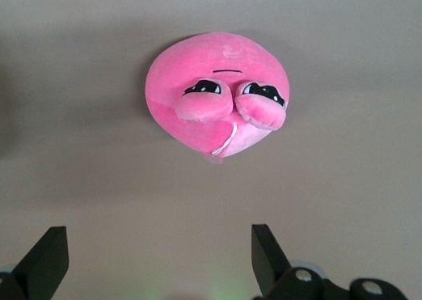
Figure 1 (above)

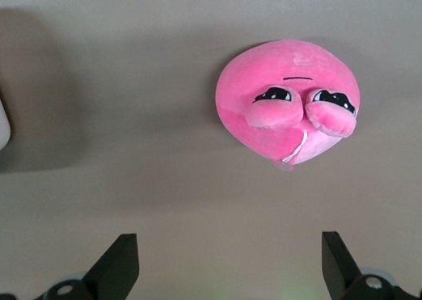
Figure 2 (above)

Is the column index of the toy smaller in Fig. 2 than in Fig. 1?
No.

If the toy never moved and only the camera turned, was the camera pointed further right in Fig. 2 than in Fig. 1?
No.

